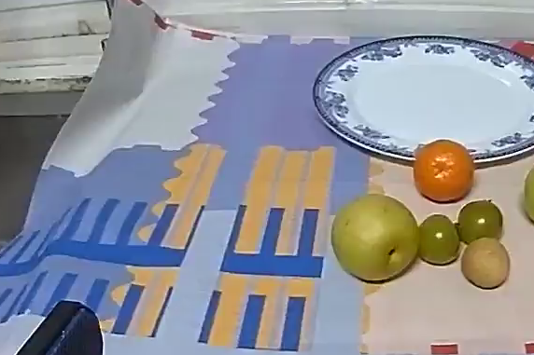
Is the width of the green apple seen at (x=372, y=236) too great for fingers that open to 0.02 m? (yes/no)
yes
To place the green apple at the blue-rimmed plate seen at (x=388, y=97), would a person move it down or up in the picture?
up
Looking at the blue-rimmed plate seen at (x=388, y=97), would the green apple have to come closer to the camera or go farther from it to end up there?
farther
